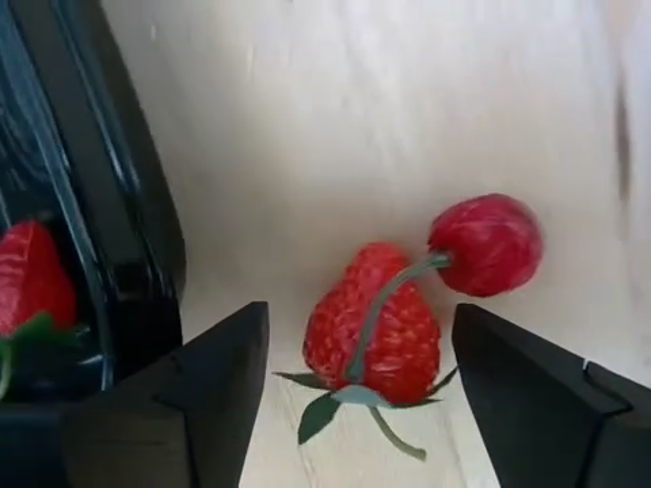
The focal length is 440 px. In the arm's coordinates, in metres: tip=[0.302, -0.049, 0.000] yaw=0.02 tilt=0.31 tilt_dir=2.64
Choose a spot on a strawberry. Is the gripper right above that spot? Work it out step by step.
Strawberry: at (373, 326)
Where the gripper would land: (359, 325)
Offset right in the picture ≈ 0.006 m
Offset up in the picture ≈ 0.006 m
Picture right, in the arm's axes = (cos(yaw), sin(yaw)) = (cos(0.02), sin(0.02)) = (1.000, 0.020)
Picture up, in the arm's axes = (-sin(yaw), cos(yaw)) = (-0.020, 1.000)
Move = offset right · picture right + offset up · picture up = 0.006 · (1.000, 0.020) + 0.006 · (-0.020, 1.000) = (0.006, 0.006) m
Goal = tip + move = (0.302, -0.049) + (0.006, 0.006) = (0.308, -0.043) m
Length of the move = √(0.006² + 0.006²) = 0.008 m
Lined up (within 0.02 m)? 0.008 < 0.02, so yes
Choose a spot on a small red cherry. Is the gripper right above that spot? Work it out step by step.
Small red cherry: at (487, 244)
Where the gripper would land: (359, 325)
Offset right in the picture ≈ 0.027 m
Offset up in the picture ≈ 0.023 m
Picture right, in the arm's axes = (cos(yaw), sin(yaw)) = (cos(0.02), sin(0.02)) = (1.000, 0.020)
Picture up, in the arm's axes = (-sin(yaw), cos(yaw)) = (-0.020, 1.000)
Move = offset right · picture right + offset up · picture up = 0.027 · (1.000, 0.020) + 0.023 · (-0.020, 1.000) = (0.027, 0.024) m
Goal = tip + move = (0.302, -0.049) + (0.027, 0.024) = (0.329, -0.025) m
Length of the move = √(0.027² + 0.024²) = 0.036 m
Lined up (within 0.02 m)? 0.036 ≥ 0.02, so no
